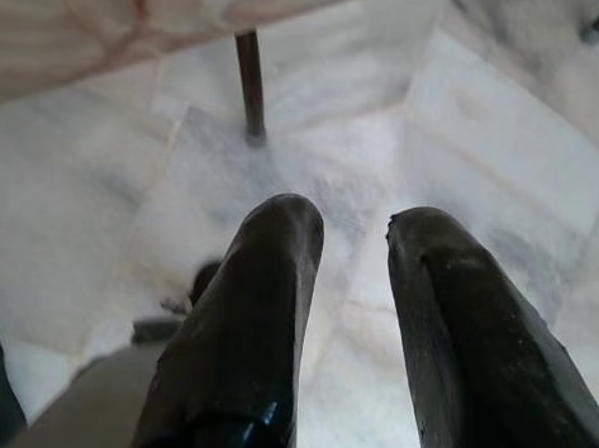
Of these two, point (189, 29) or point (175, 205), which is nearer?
point (189, 29)

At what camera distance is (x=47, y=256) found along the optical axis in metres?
0.636

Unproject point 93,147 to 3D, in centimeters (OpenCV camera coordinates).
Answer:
(-25.3, -9.5, 63.2)

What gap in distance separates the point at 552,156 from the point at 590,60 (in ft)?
0.479

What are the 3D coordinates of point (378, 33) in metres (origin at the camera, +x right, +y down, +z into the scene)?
(0.103, -0.251, 0.651)

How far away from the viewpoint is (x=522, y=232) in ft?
2.242

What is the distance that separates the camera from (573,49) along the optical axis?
672 millimetres

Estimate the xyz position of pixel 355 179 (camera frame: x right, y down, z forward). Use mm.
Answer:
(72, -60, 659)

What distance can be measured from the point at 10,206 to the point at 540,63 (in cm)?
70.6

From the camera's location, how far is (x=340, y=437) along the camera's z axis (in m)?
0.670

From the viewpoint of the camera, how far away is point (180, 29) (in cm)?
33.1

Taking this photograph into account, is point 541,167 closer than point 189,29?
No

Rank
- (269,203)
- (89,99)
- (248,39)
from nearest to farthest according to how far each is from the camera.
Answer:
(269,203) < (248,39) < (89,99)

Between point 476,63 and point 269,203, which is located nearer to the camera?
point 269,203

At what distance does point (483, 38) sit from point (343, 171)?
10.34 inches

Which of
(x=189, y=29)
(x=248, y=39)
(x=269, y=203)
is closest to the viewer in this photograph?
(x=269, y=203)

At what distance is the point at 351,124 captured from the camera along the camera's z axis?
0.655 meters

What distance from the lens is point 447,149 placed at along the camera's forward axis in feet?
2.187

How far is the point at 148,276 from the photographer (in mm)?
644

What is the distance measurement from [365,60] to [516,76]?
210 millimetres

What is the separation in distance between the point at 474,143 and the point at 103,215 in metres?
0.485

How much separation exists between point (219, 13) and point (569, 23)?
56.5cm

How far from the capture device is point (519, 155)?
0.676 metres
